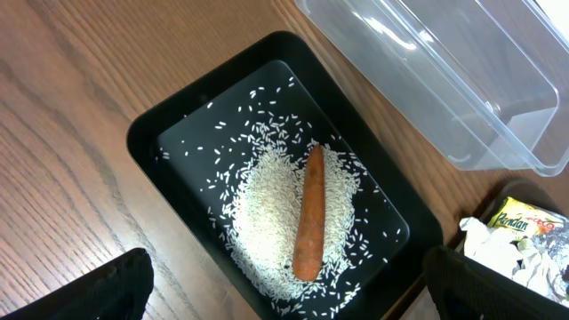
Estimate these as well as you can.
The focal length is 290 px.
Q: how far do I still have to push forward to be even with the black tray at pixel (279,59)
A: Something like 0.250 m.
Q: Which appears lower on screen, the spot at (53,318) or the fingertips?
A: The spot at (53,318) is lower in the photo.
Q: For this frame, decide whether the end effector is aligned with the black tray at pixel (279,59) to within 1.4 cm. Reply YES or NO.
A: NO
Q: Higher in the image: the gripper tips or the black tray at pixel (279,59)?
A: The black tray at pixel (279,59) is higher in the image.
